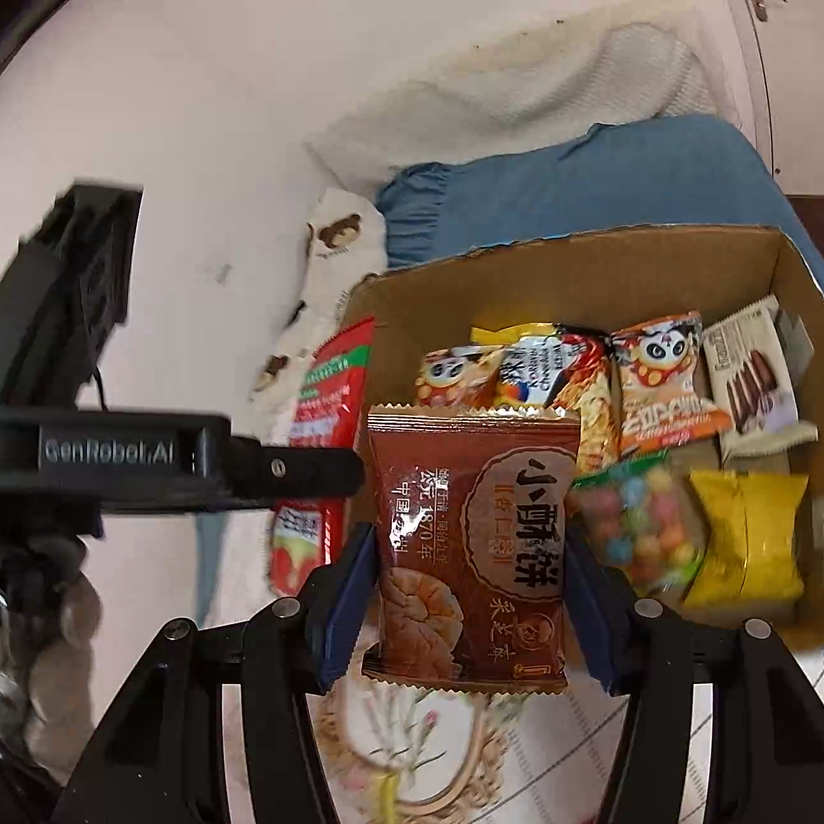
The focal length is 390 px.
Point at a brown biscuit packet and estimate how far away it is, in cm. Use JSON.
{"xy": [473, 487], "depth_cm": 10.7}
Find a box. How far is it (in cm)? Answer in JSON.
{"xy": [618, 279], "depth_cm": 25.0}
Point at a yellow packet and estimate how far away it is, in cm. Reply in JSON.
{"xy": [752, 510], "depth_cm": 17.4}
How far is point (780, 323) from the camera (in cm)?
20.2
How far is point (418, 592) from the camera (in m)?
0.105
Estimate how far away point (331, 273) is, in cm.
111.2
